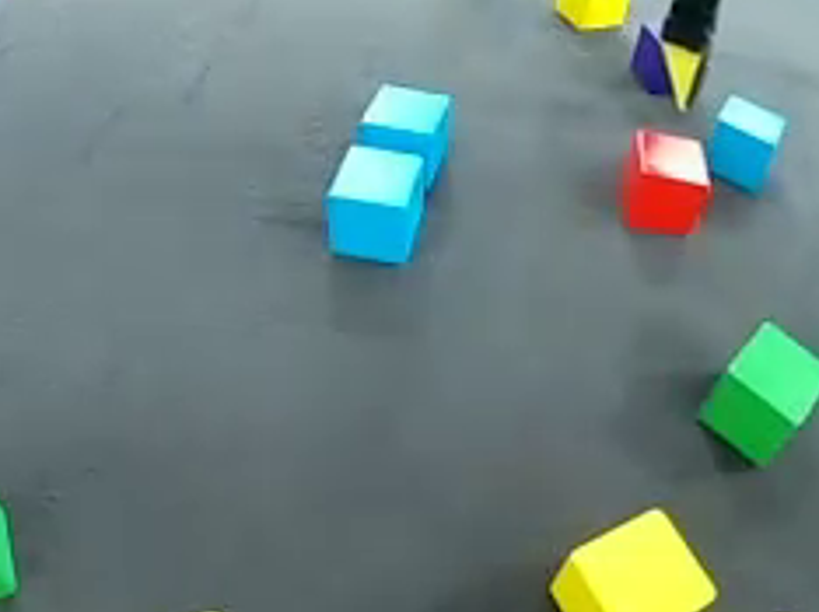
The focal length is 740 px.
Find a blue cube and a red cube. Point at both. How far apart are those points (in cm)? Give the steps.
Blue cube: pixel (372, 197), depth ≈ 25.4 cm
Red cube: pixel (666, 173), depth ≈ 28.2 cm
Offset across the image ≈ 11.3 cm
Depth offset = 28.2 - 25.4 = 2.8 cm
Straight-line distance = √(offset across the image² + depth offset²) = √(11.3² + 2.8²) = 11.6 cm
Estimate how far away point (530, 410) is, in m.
0.245
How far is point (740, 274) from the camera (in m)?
0.297
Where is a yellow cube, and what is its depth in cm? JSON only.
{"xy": [628, 582], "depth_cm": 18.3}
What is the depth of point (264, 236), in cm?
27.7
